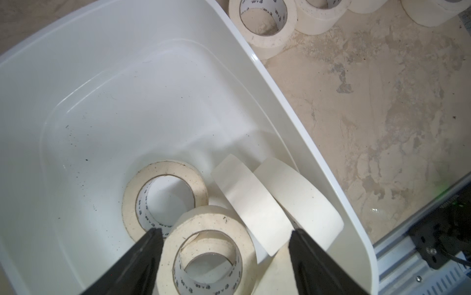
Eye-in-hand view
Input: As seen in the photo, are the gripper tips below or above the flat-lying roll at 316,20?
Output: In the photo, the gripper tips are below the flat-lying roll at 316,20.
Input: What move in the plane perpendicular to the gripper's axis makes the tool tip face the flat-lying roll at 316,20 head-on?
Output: 0.147 meters to the right and 0.136 meters up should do it.
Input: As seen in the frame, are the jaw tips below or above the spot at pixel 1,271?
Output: The jaw tips appear above the spot at pixel 1,271 in the frame.
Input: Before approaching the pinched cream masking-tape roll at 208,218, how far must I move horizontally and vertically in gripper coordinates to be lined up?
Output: Aligning the claw with the pinched cream masking-tape roll at 208,218 in the gripper's own frame takes 0.023 meters to the left and 0.067 meters down.
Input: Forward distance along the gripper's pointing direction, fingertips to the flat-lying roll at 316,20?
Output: Around 0.268 meters forward.
